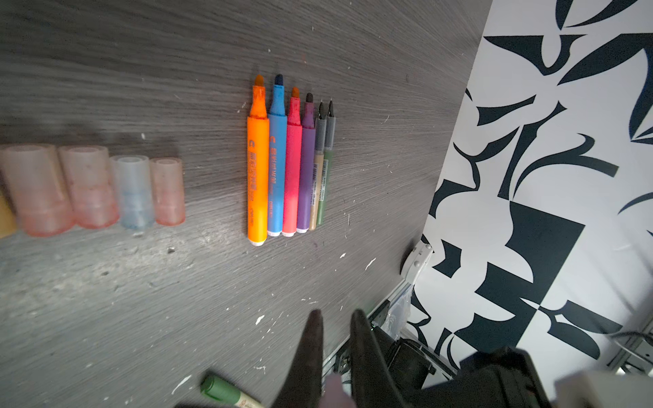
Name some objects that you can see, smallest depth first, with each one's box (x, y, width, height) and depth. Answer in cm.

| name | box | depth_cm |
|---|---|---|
| translucent pink cup | [58, 146, 61, 83] | 10.3 |
| translucent pink cup | [150, 157, 35, 69] | 12.7 |
| orange marker | [247, 75, 22, 171] | 15.8 |
| blue marker | [268, 74, 19, 163] | 16.8 |
| pink marker | [282, 87, 20, 150] | 18.3 |
| purple marker | [297, 93, 18, 140] | 20.8 |
| green marker | [200, 374, 64, 34] | 21.1 |
| green marker | [317, 101, 19, 125] | 23.0 |

